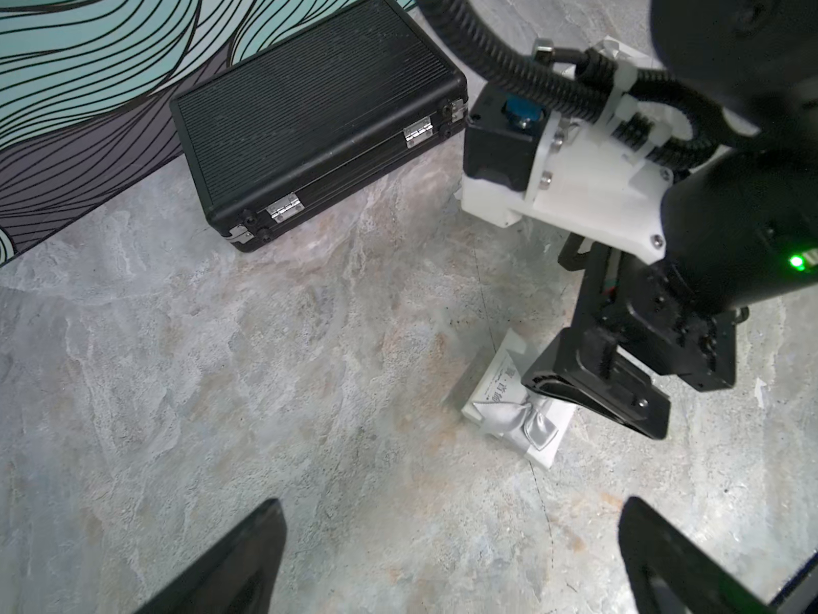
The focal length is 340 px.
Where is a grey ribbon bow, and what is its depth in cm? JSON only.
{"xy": [514, 420], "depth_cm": 25.1}
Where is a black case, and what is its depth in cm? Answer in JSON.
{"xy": [346, 99], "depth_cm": 36.9}
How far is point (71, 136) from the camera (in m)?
0.420
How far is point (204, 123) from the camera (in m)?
0.383
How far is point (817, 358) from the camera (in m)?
0.277
